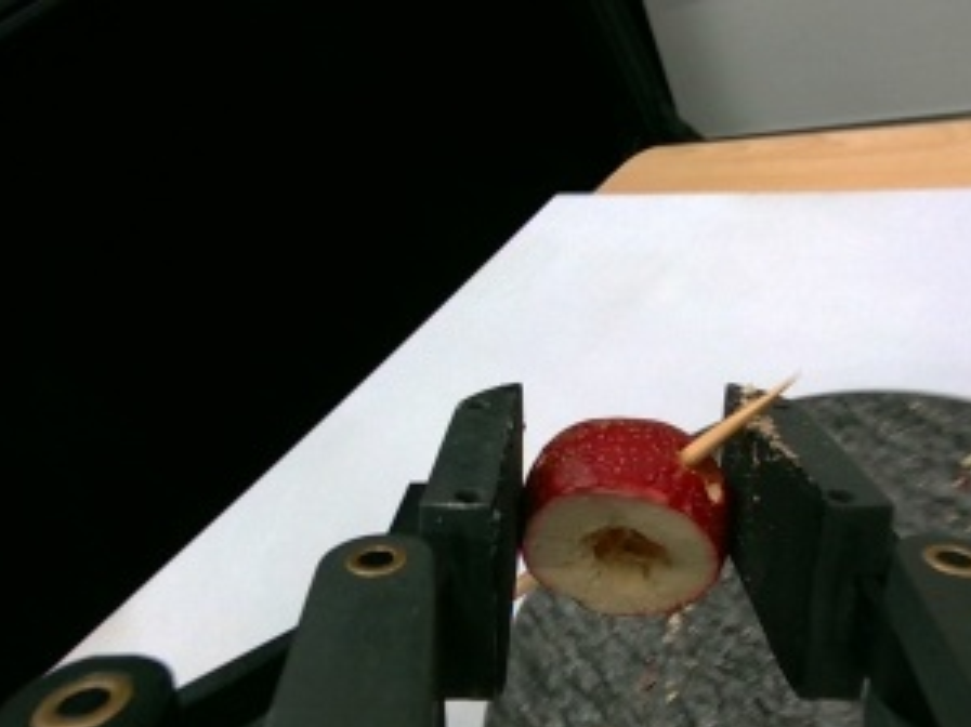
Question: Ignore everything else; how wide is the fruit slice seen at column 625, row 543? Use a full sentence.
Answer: To grasp the fruit slice seen at column 625, row 543, the gripper must open about 2.6 cm.

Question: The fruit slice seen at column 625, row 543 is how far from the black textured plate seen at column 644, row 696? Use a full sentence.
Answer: The segment joining the black textured plate seen at column 644, row 696 and the fruit slice seen at column 625, row 543 has a length of 15.0 cm.

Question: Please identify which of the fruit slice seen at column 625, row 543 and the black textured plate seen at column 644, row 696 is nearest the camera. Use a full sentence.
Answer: Between the fruit slice seen at column 625, row 543 and the black textured plate seen at column 644, row 696, the one closer to the camera is the fruit slice.

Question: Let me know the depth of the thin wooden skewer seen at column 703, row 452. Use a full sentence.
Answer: Looking through the camera, the thin wooden skewer seen at column 703, row 452 is about 9.6 cm away.

